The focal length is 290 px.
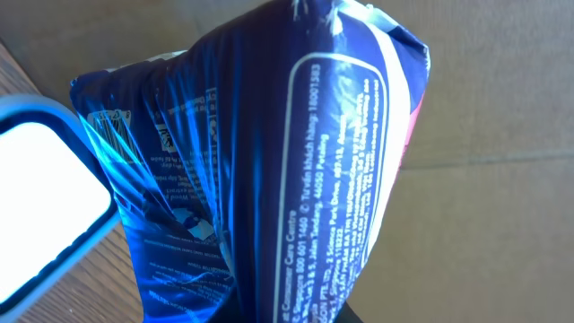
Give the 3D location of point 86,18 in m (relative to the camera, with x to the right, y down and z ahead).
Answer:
(-0.137, -0.098, 0.199)

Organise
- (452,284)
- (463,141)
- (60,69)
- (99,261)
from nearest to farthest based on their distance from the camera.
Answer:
(463,141) < (60,69) < (99,261) < (452,284)

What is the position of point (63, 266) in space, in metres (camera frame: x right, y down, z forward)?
(-0.117, 0.057, 0.152)

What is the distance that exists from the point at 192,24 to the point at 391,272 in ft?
0.936

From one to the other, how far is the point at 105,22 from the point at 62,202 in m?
0.126

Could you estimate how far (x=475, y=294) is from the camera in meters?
0.284

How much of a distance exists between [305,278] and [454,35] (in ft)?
0.537

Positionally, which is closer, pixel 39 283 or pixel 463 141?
pixel 39 283

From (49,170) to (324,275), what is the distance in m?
0.151

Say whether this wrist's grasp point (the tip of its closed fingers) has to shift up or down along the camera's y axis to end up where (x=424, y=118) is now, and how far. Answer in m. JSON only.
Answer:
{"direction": "up", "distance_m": 0.062}

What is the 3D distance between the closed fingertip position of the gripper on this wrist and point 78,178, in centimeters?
12.8

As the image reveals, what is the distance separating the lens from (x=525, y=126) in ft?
0.594

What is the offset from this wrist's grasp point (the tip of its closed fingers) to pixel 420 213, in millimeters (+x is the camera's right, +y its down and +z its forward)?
(114, 9, 148)

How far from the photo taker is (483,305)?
0.290 meters

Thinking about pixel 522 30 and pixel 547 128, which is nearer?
pixel 522 30

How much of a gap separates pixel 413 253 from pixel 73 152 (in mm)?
278

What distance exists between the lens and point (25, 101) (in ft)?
0.439

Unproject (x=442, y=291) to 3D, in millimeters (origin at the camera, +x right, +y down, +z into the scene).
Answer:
(162, 134, 295)

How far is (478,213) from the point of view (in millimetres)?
228

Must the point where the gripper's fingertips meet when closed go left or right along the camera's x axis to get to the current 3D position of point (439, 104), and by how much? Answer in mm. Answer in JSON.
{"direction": "right", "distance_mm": 100}

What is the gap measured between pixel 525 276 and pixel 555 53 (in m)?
0.198

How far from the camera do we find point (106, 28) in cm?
20.0

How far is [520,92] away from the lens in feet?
0.560

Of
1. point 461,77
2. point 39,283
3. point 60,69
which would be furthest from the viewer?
point 60,69

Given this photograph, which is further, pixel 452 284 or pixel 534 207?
pixel 452 284

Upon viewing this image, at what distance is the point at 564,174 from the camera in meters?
0.192

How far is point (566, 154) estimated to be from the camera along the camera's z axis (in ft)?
0.604
